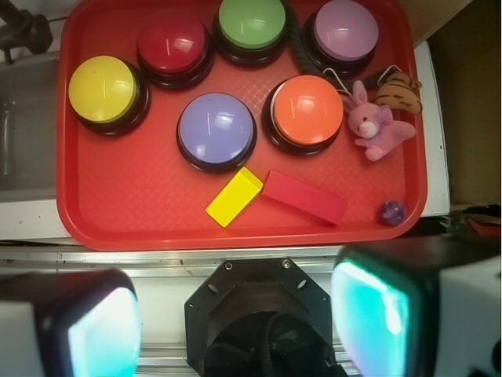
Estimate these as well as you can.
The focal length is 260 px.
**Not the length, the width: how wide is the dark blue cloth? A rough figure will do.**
There isn't a dark blue cloth in this view.

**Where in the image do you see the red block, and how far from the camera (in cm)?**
(303,197), 27 centimeters

